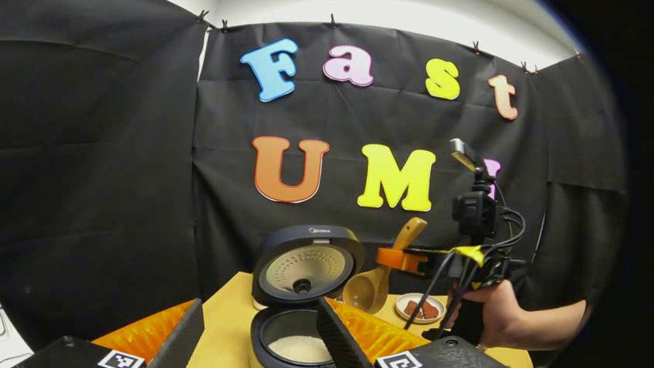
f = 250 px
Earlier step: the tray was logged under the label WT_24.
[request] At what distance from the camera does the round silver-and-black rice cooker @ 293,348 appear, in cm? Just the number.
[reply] 43.6
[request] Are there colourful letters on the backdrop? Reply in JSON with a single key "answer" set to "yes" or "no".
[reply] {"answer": "yes"}
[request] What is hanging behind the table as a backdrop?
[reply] Black cloth
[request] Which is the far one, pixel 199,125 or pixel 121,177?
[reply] pixel 199,125
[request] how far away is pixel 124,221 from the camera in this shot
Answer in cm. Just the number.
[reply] 62.8
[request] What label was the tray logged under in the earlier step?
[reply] WT_24
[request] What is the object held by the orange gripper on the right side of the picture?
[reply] A wooden ladle
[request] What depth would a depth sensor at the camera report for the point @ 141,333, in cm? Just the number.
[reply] 6.8
